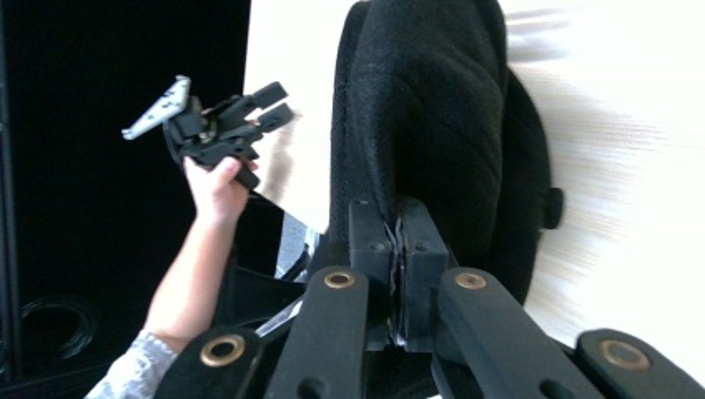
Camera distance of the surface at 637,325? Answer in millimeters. 188 millimeters
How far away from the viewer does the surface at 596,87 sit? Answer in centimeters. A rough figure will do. 20 centimeters
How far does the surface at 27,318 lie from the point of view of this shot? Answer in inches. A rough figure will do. 45 inches
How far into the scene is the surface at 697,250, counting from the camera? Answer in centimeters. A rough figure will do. 17 centimeters
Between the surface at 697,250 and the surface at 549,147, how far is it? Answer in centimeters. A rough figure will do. 9 centimeters
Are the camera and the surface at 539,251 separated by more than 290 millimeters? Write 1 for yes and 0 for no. 0
